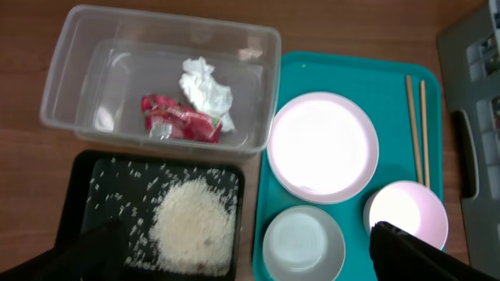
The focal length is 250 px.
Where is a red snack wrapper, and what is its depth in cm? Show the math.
Location: (174, 122)
Endpoints: (145, 115), (220, 121)
Size in the image = √((220 − 145)² + (121 − 115)²) = 75 px
Physical size ≈ 12.3 cm
Distance = focal length × physical size ÷ size in the image = 250 × 12.3 ÷ 75 = 41.0 cm
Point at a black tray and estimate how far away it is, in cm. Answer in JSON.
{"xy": [83, 217], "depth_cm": 41.0}
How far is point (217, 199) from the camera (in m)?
0.419
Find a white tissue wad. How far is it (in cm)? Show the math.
Location: (208, 94)
Endpoints: (183, 62), (234, 124)
Size in the image = √((234 − 183)² + (124 − 62)²) = 80 px
Physical size ≈ 13.5 cm
Distance = focal length × physical size ÷ size in the image = 250 × 13.5 ÷ 80 = 42.2 cm
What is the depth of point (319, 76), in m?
0.461
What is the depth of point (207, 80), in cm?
40.7
